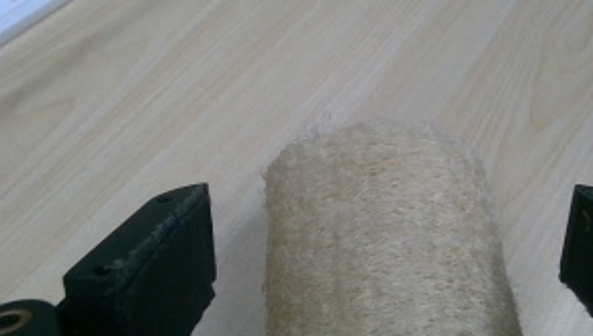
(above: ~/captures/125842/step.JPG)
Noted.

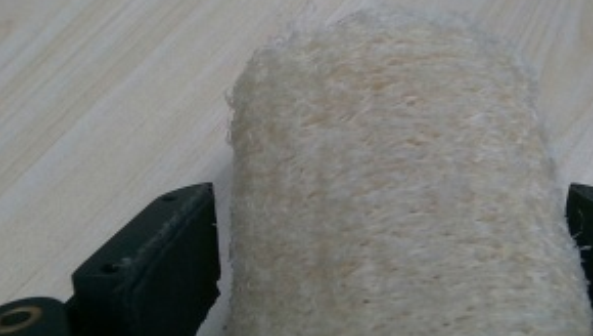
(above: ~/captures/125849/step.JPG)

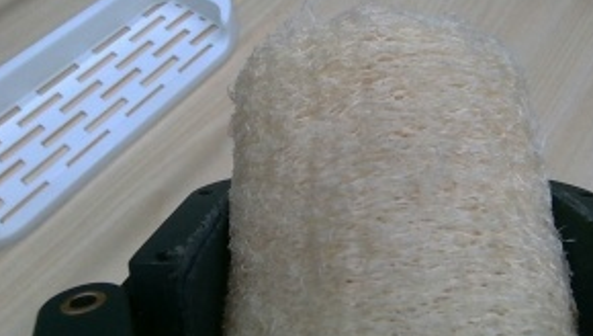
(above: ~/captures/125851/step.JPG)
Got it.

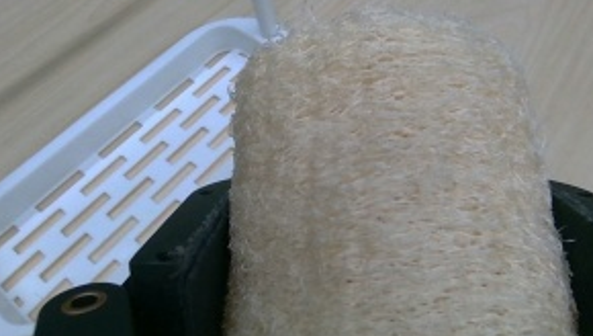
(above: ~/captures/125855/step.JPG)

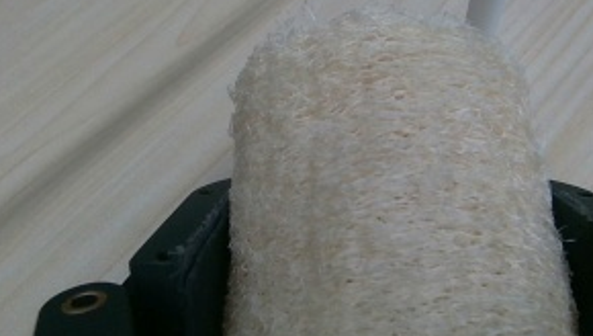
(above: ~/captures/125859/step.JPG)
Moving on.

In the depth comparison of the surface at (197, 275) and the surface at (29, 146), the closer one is the surface at (197, 275).
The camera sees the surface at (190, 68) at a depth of 17.3 cm.
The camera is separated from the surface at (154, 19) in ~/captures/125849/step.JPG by 15.8 cm.
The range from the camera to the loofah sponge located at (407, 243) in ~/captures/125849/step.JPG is 5.8 cm.
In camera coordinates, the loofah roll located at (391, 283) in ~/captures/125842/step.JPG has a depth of 8.9 cm.
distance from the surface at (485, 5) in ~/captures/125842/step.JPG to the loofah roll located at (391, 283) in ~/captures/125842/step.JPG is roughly 17.9 cm
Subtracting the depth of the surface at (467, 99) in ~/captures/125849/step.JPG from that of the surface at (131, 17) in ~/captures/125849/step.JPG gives 9.3 cm.
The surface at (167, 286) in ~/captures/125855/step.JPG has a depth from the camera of 6.6 cm.
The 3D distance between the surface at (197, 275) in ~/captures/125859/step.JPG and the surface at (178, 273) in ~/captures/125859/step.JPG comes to 0.3 cm.
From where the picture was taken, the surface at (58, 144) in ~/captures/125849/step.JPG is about 14.1 cm away.
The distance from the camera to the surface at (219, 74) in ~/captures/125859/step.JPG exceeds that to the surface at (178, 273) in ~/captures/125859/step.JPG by 10.2 cm.
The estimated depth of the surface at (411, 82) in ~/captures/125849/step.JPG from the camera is 6.7 cm.
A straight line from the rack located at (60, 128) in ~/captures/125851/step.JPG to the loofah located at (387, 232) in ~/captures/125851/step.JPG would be 19.2 cm long.
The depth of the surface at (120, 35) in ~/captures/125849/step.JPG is 15.7 cm.
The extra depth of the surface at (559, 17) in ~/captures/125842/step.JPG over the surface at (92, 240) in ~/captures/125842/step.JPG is 4.2 cm.
